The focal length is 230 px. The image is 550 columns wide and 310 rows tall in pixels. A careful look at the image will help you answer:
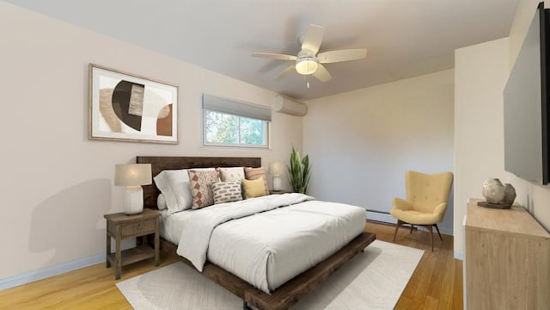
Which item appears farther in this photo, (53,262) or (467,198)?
(467,198)

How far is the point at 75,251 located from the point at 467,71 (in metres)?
4.92

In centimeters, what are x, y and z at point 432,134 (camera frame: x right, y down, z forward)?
(261, -33, 387)

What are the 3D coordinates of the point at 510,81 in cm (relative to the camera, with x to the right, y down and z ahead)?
(186, -58, 185)

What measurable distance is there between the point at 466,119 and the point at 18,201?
4.83 m

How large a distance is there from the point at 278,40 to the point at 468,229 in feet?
8.19

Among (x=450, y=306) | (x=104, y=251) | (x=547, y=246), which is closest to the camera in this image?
(x=547, y=246)

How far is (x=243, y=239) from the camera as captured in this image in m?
1.83

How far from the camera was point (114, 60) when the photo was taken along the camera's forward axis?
276cm

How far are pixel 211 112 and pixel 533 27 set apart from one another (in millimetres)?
3606

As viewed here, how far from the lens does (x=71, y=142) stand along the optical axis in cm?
248

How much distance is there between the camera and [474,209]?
1779 millimetres

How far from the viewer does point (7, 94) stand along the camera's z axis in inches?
84.5

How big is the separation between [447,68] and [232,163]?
12.3 ft

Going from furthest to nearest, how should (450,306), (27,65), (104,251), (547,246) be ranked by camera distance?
(104,251), (27,65), (450,306), (547,246)

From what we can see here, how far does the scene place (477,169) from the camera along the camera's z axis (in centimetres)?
276

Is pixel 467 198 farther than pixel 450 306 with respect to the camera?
Yes

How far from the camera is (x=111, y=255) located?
256 cm

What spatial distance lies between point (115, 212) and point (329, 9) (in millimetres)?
3180

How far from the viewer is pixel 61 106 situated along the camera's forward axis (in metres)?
2.42

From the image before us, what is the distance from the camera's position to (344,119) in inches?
193

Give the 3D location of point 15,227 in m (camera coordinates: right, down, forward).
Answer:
(-2.41, 0.67, 2.17)

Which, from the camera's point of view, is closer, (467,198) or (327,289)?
(327,289)
